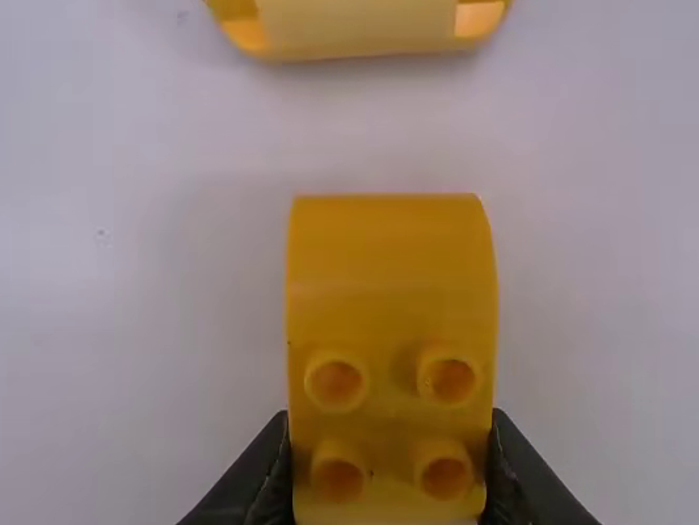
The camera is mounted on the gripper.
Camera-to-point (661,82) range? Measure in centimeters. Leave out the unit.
10.4
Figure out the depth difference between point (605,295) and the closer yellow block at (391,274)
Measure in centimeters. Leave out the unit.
3.8
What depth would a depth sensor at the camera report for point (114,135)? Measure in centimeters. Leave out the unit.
11.7
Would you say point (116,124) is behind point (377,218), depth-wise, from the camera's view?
Yes
